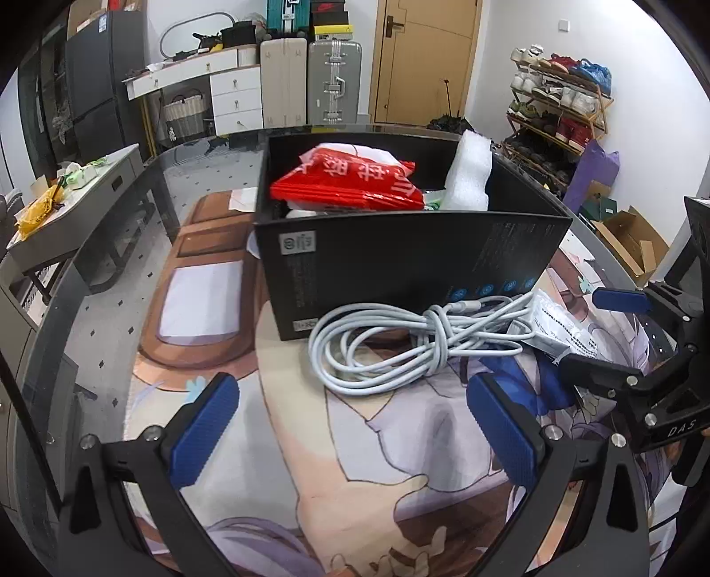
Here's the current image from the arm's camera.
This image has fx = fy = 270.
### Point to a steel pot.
Steel pot not found.

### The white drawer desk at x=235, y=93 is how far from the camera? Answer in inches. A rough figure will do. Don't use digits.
Fifty-one inches.

